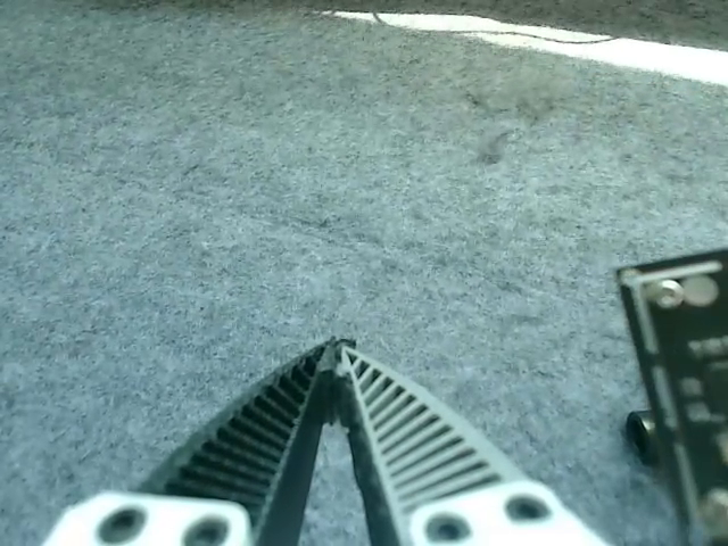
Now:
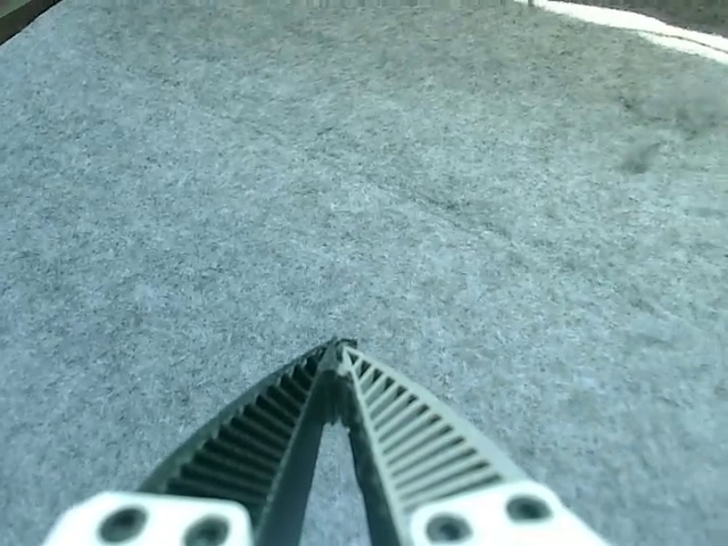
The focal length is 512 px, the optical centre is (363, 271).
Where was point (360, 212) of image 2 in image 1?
[234, 245]
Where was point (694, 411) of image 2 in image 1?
[568, 378]
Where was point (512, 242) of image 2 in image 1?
[385, 249]
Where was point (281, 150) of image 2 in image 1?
[147, 196]
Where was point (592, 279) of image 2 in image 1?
[462, 271]
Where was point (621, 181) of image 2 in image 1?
[477, 173]
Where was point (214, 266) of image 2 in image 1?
[88, 328]
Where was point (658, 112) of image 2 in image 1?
[502, 104]
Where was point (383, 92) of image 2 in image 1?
[244, 123]
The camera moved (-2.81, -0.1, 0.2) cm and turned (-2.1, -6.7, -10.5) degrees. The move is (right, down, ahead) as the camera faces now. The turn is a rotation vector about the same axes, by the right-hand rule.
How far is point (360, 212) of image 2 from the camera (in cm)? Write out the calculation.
Match in image 1: (234, 245)
Lens distortion: small
With the camera's turn undone = (234, 245) rotated by (2.1, 6.7, 10.5) degrees = (304, 210)
Parallax in x = 304 - 360 = -56 px
Pixels from centre = 304 - 363 = -59 px
Depth = (focal length × move right - pixels from centre × move ahead) / parallax = (512 × (-2.81) - (-59) × 0.2) / (-56) = (-1438.72 - (-11.8)) / (-56) = -1426.92 / (-56) = 25.5 cm
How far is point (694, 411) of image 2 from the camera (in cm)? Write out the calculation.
Match in image 1: (568, 378)
Lens distortion: small
With the camera's turn undone = (568, 378) rotated by (2.1, 6.7, 10.5) degrees = (616, 406)
Parallax in x = 616 - 694 = -78 px
Pixels from centre = 616 - 363 = 253 px
Depth = (focal length × move right - pixels from centre × move ahead) / parallax = (512 × (-2.81) - 253 × 0.2) / (-78) = (-1438.72 - 50.6) / (-78) = -1489.32 / (-78) = 19.1 cm
